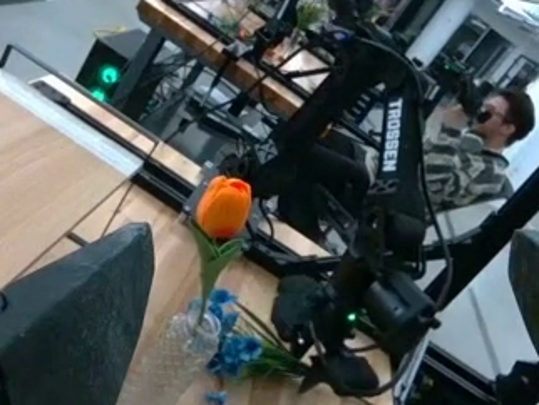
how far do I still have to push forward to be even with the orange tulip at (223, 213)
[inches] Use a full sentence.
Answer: For the fingertips to be even with the orange tulip at (223, 213), the arm must advance 9.8 inches.
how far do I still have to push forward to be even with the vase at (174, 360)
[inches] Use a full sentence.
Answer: For the fingertips to be even with the vase at (174, 360), the arm must advance 12.4 inches.
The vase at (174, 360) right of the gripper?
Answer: no
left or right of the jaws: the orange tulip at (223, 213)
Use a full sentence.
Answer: Compared with the jaws, the orange tulip at (223, 213) is off to the left.
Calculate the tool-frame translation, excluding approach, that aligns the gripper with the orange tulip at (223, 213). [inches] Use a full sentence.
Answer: In gripper coordinates, pointing the fingers straight at the orange tulip at (223, 213) calls for a shift of 2.3 inches to the left and 4.3 inches down.
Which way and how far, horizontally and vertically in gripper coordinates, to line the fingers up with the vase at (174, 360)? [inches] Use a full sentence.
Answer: The in-plane displacement from the gripper axis to the vase at (174, 360) amounts to 4.7 inches to the left and 11.5 inches down.
